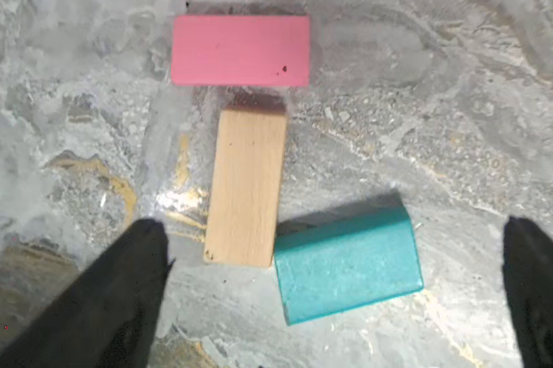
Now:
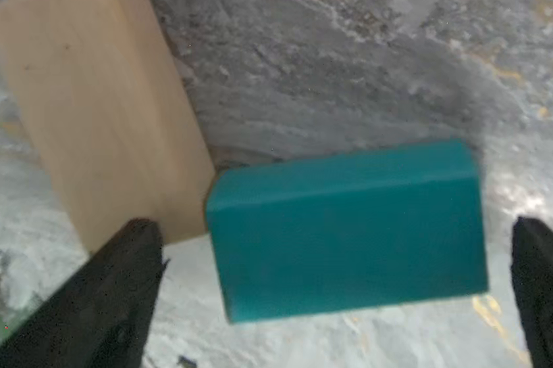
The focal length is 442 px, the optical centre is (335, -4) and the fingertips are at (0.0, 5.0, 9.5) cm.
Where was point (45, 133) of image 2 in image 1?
[223, 195]
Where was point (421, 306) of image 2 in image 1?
[402, 318]
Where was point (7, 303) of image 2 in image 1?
[154, 333]
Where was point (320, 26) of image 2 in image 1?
[344, 151]
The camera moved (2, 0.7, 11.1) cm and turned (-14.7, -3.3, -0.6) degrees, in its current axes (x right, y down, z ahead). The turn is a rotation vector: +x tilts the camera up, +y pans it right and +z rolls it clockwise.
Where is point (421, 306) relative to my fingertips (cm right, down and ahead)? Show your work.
In image 1: (402, 318)
Lens distortion: small, but non-square pixels can throw off triangulation
Depth by eye ≈ 11.7 cm
Right of the camera ≈ 2.3 cm
Down from the camera ≈ 7.7 cm
From the fingertips = (right, down, depth) − fingertips = (2.3, 7.7, 11.7) − (0.0, 5.0, 9.5) = (2.3, 2.7, 2.2) cm
Between the fingers? no
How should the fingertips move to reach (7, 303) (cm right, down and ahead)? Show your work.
In image 1: (154, 333)
Lens distortion: small
Corrected for the turn = (154, 333) rotated by (14.7, 3.3, 0.6) degrees = (203, 174)
Parallax in x = 203 − 7 = 196 px
Pixels from centre = 203 − 335 = -132 px
Depth = (focal length × move right − pixels from centre × move ahead) ÷ parallax = (442 × 2 − (-132) × 11.1) ÷ 196 = (884 − (-1465.2)) ÷ 196 = 2349.2 ÷ 196 = 12.0 cm
Right of the camera ≈ -8.9 cm
Down from the camera ≈ 7.9 cm
From the fingertips = (right, down, depth) − fingertips = (-8.9, 7.9, 12.0) − (0.0, 5.0, 9.5) = (-8.9, 2.9, 2.5) cm
Between the fingers? no
